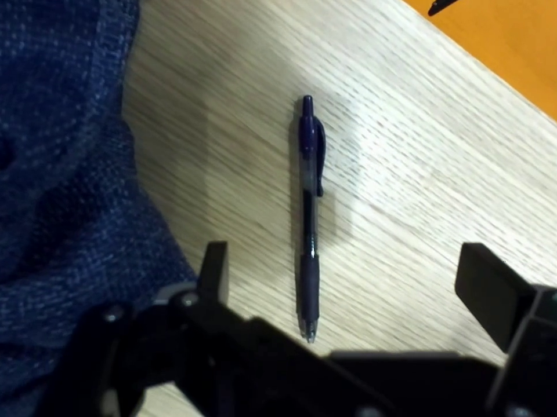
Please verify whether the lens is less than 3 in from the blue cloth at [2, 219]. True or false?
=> False
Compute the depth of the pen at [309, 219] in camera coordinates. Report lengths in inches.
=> 9.6 in
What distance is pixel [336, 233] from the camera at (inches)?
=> 10.0 in
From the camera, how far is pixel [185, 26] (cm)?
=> 21.9 cm
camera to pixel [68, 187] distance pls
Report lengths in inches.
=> 6.3 in
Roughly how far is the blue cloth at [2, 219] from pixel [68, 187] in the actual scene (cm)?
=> 2.5 cm
